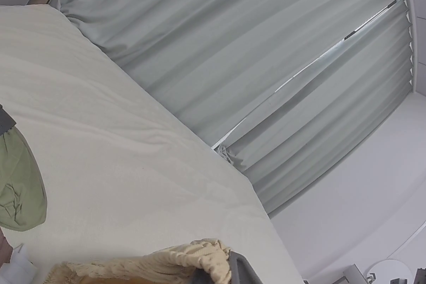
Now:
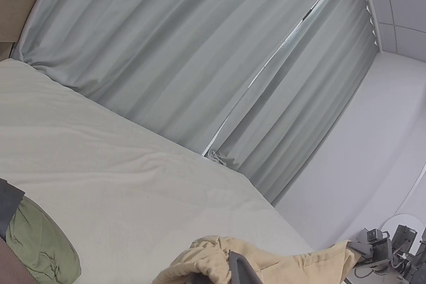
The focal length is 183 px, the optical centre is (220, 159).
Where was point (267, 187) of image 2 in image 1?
[268, 197]
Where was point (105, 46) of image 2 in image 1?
[143, 15]
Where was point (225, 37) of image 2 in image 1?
[263, 36]
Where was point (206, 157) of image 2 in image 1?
[216, 151]
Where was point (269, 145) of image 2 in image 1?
[281, 156]
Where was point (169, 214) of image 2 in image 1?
[160, 191]
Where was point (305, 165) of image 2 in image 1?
[311, 186]
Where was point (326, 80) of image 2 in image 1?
[353, 105]
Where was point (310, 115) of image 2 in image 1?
[329, 137]
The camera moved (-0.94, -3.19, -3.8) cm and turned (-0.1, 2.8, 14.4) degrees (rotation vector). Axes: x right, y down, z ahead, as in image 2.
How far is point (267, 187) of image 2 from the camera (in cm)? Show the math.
Match in image 1: (268, 197)
Lens distortion: small
Without the rotation = (268, 197) rotated by (0.1, -2.8, -14.4) degrees = (266, 184)
Disparity in y = 184 - 187 = -3 px, too small to triangulate
Estimated depth ≈ 205.2 cm
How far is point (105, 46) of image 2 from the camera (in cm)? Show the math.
Match in image 1: (143, 15)
Lens distortion: too large to triangulate
Estimated depth ≈ 77.8 cm
